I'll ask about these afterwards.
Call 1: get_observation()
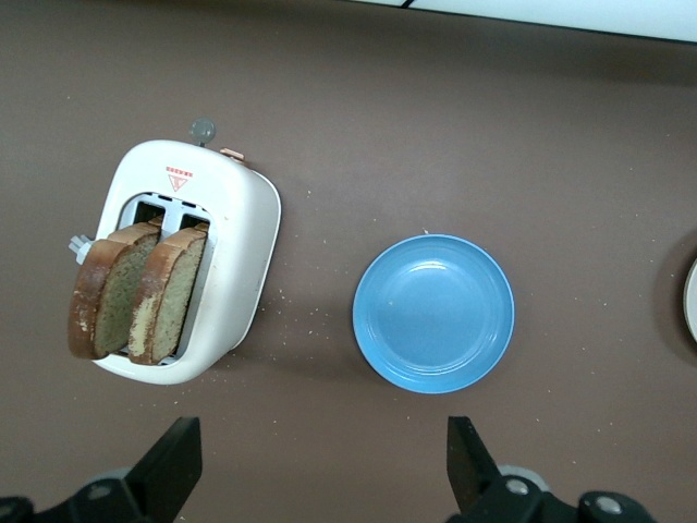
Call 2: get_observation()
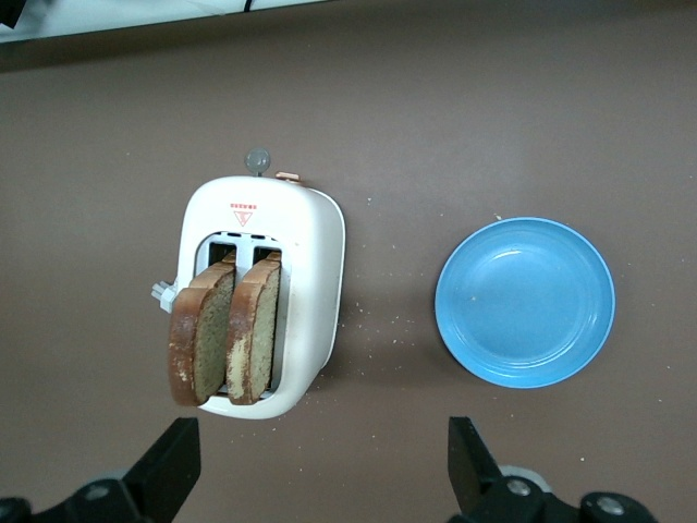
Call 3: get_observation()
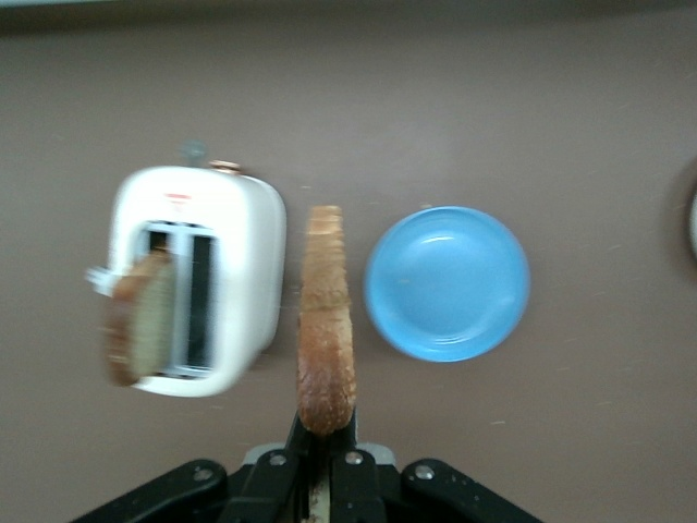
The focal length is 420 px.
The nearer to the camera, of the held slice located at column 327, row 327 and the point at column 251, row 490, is the point at column 251, row 490.
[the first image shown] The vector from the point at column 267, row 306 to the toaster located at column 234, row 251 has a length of 7 inches.
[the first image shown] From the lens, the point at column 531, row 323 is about 21 inches away.
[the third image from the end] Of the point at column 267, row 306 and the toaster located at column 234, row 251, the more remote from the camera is the point at column 267, row 306.
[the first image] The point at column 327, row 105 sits 21 inches from the camera.
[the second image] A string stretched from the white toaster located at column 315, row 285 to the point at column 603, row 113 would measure 15 inches.
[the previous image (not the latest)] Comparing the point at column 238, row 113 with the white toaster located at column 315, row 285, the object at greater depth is the point at column 238, row 113.
